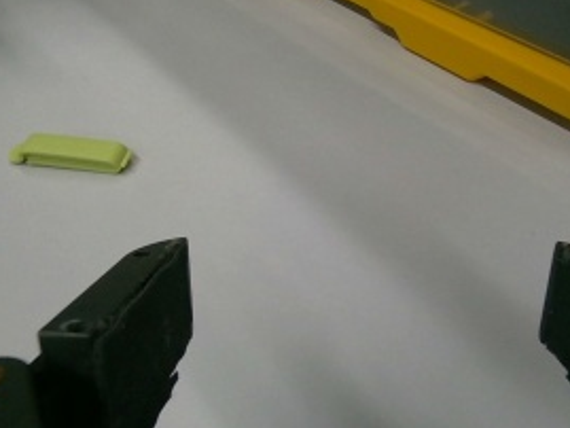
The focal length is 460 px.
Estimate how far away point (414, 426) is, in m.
0.150
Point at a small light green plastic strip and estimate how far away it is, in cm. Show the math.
Position in the image: (64, 151)
Opposite edges: (16, 147), (128, 159)
Apparent size = √((128 − 16)² + (159 − 147)²) = 113 px
Real size ≈ 5.9 cm
Depth = focal length × real size / apparent size = 460 × 5.9 / 113 = 24.0 cm
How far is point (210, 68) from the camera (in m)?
0.278
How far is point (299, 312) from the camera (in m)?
0.177
